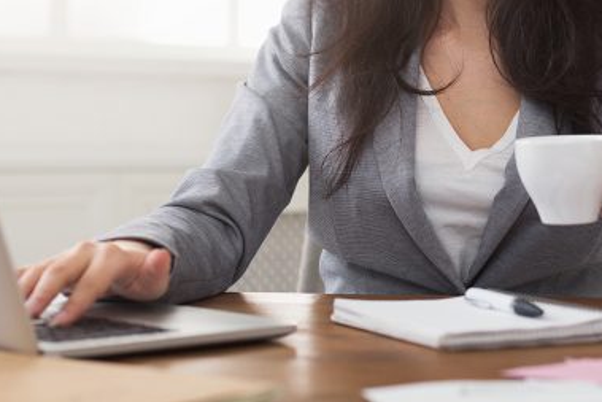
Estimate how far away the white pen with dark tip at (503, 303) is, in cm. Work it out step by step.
Endpoints: (464, 292), (544, 312)
True span ≈ 6.8 cm
Span in pixels = √((544 − 464)² + (312 − 292)²) = 82 px
Focal length ≈ 1420 px
Depth = focal length × true span ÷ span in pixels = 1420 × 6.8 ÷ 82 = 117.8 cm
